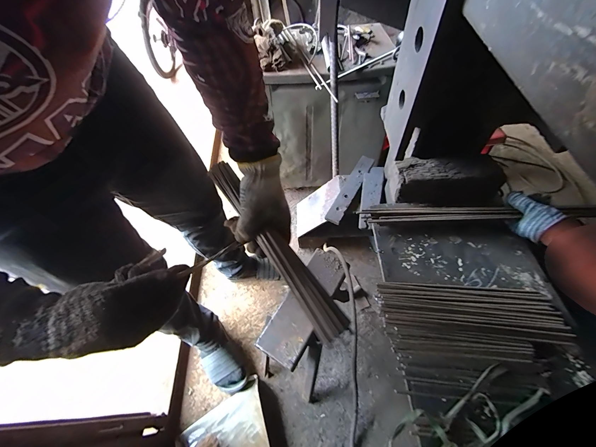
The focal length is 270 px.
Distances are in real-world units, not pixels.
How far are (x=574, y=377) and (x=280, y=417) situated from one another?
657 millimetres

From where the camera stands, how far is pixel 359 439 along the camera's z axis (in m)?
0.723

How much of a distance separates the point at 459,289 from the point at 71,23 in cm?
64.0

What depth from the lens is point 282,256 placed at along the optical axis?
379 mm

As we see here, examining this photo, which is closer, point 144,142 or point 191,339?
point 144,142

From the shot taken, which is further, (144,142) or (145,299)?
(144,142)

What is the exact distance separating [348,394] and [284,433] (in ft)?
0.663

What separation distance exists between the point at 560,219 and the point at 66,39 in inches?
30.02

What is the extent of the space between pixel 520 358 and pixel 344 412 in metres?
0.493

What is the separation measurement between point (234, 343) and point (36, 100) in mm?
806

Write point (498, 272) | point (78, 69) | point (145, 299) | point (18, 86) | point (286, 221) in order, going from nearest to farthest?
point (18, 86) → point (78, 69) → point (145, 299) → point (286, 221) → point (498, 272)

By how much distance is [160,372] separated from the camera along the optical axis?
32.06 inches

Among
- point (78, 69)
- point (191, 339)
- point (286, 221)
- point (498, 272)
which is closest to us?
point (78, 69)

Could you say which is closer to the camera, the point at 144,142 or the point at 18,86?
the point at 18,86

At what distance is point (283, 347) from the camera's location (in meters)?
0.582

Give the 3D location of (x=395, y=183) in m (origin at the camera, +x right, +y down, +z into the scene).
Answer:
(0.230, -0.095, 0.632)

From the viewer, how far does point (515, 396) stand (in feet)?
1.420

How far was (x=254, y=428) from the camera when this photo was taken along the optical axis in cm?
73.3

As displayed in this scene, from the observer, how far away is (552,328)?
47.3 centimetres

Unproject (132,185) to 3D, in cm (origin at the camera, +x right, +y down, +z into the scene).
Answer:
(-32.2, -7.4, 51.9)

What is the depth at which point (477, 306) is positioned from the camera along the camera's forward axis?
1.662ft

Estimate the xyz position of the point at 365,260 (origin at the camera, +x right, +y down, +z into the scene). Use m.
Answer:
(0.252, 0.139, 1.006)

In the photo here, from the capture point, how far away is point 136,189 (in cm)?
52.5
